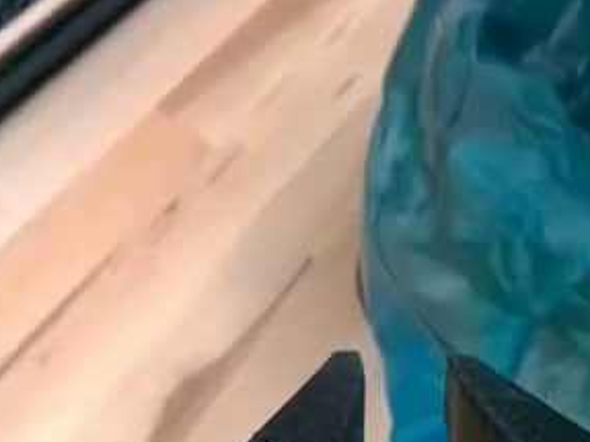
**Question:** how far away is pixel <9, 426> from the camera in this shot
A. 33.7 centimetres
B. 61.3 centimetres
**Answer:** A.

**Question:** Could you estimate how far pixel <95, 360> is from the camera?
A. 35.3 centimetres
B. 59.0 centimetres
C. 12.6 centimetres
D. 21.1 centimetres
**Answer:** A.

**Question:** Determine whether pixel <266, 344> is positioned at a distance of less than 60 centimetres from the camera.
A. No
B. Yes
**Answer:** B.

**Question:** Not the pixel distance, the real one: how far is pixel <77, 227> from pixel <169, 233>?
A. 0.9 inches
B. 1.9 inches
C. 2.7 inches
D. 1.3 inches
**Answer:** B.

